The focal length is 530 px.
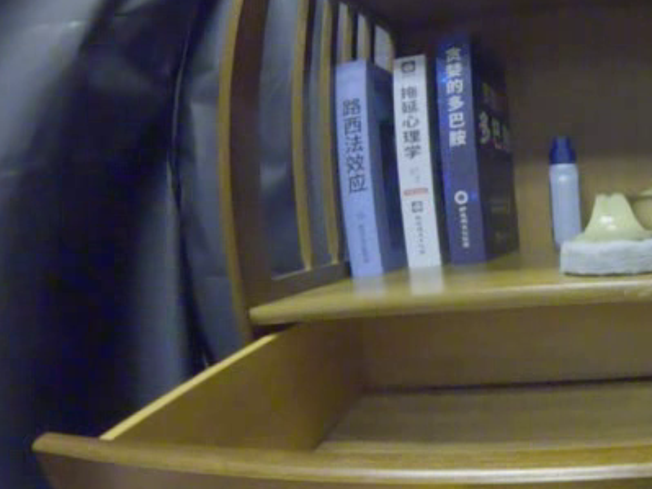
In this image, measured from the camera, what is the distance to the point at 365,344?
0.487 metres

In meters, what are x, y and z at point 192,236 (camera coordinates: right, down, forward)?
(-0.206, -0.024, 0.790)

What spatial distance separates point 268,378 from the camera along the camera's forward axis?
0.356 m

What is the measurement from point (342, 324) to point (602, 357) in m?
0.224

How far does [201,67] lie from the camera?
31.73 inches

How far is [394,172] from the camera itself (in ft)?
1.795

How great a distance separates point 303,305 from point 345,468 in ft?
0.796

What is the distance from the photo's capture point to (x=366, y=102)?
0.522 m

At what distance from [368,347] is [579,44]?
0.487 meters

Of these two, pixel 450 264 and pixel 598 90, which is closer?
pixel 450 264

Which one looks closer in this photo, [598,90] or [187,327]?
[598,90]

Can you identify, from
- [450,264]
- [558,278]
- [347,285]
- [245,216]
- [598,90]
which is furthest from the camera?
[598,90]

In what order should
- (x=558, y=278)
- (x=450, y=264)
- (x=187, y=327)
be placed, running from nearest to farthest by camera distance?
(x=558, y=278) → (x=450, y=264) → (x=187, y=327)

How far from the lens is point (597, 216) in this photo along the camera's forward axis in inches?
12.44

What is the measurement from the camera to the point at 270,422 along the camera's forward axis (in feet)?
1.136

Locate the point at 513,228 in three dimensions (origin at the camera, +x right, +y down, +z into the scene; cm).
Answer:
(21.9, -2.4, 60.7)

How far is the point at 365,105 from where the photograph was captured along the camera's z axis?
522mm

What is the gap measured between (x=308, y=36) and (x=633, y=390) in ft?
1.545

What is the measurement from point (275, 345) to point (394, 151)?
0.276m

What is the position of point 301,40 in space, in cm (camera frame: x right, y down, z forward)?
(-4.8, -22.1, 48.5)

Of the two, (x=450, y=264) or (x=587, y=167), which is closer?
(x=450, y=264)

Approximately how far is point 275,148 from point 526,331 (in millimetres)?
454

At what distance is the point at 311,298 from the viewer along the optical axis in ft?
1.322
